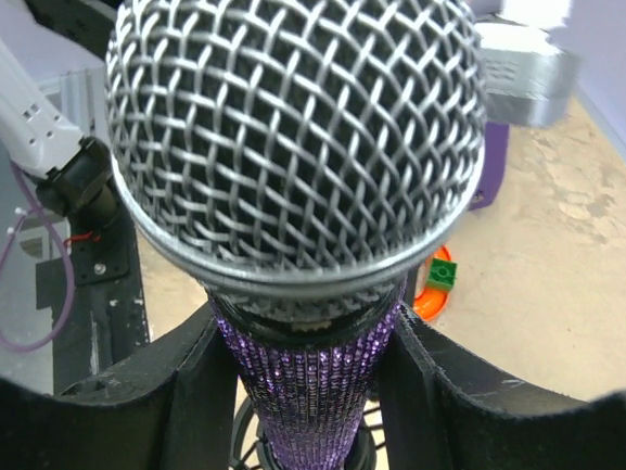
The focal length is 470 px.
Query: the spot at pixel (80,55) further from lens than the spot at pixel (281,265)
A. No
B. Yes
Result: B.
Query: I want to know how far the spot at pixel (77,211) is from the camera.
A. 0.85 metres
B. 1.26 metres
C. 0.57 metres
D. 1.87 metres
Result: C.
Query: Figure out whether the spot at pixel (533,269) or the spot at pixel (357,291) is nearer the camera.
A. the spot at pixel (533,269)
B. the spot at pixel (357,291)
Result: B.
